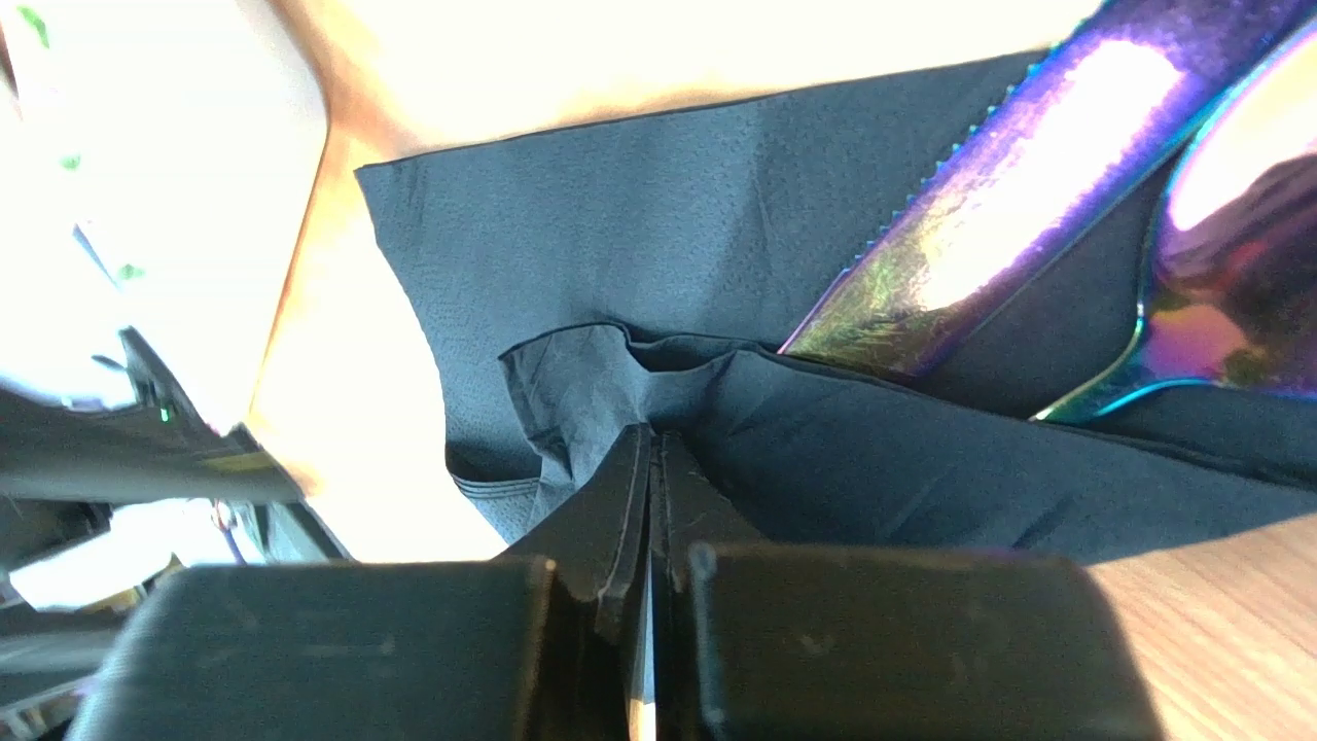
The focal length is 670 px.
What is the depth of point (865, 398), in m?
0.112
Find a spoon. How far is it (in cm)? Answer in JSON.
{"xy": [1237, 233], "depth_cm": 7.3}
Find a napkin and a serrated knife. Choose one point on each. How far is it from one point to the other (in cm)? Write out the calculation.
Napkin: pixel (649, 233), depth: about 13.0 cm
Serrated knife: pixel (990, 203), depth: about 8.9 cm
Offset in the image plane: about 4.6 cm
Depth offset = 13.0 - 8.9 = 4.1 cm
Straight-line distance = sqrt(offset in the image plane^2 + depth offset^2) = sqrt(4.6^2 + 4.1^2) = 6.2 cm
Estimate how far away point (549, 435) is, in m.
0.180
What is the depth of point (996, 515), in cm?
10.5
